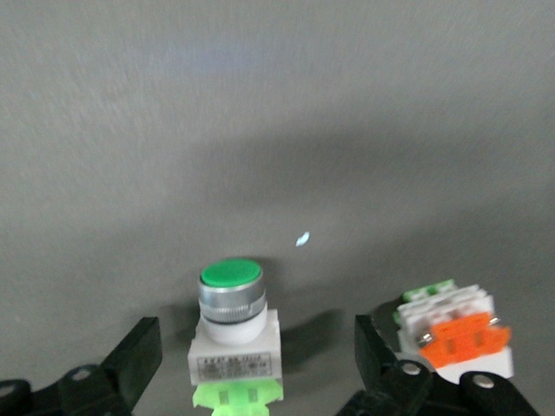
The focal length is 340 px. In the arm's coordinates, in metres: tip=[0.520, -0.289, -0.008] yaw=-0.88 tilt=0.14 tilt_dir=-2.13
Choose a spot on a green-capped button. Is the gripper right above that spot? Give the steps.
Green-capped button: pixel (231, 272)
Where the gripper would land: (259, 338)
Gap right in the image ≈ -0.010 m
Gap up in the image ≈ 0.042 m
Image right, in the arm's axes = (cos(yaw), sin(yaw)) = (cos(-0.88), sin(-0.88)) = (0.637, -0.771)
Image up, in the arm's axes = (-sin(yaw), cos(yaw)) = (0.771, 0.637)
Move = gap right × image right + gap up × image up = -0.010 × (0.637, -0.771) + 0.042 × (0.771, 0.637) = (0.026, 0.034) m
Goal = tip + move = (0.520, -0.289) + (0.026, 0.034) = (0.546, -0.255) m
Length of the move = √(0.026² + 0.034²) = 0.043 m
Lined up (within 0.02 m)? 0.043 ≥ 0.02, so no
